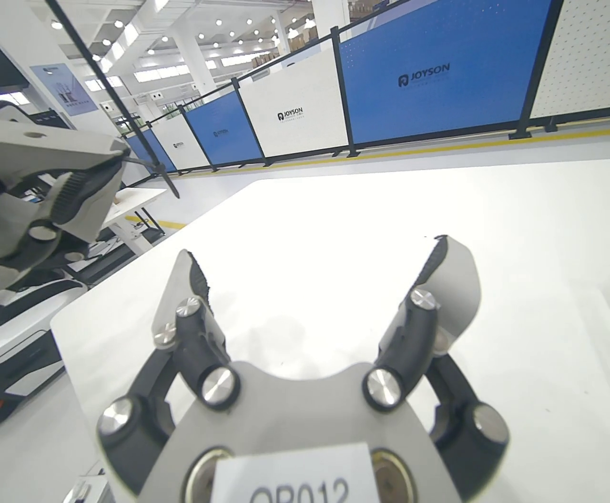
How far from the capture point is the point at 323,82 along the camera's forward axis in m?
2.194

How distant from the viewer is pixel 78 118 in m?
3.731

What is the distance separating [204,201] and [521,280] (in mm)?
2900

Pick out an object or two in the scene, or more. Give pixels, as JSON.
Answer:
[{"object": "white printed label", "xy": [295, 476]}]

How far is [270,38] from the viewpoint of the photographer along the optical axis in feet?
17.497

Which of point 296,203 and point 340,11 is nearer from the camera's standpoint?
point 296,203

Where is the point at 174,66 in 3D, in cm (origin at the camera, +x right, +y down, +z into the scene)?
(-343.1, -438.3, 532.3)

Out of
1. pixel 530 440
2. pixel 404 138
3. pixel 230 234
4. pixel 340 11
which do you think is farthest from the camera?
pixel 340 11

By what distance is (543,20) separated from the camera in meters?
1.331

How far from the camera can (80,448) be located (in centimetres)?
86.5

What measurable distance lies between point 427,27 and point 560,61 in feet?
2.951

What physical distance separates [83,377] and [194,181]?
149.14 inches

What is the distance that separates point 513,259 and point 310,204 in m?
0.334

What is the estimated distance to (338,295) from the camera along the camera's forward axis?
261mm

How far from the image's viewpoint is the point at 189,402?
20.1 centimetres

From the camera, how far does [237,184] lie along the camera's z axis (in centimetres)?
278.7

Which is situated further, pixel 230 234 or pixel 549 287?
pixel 230 234

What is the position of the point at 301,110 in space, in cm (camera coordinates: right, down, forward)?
(-9.5, -150.9, 247.5)
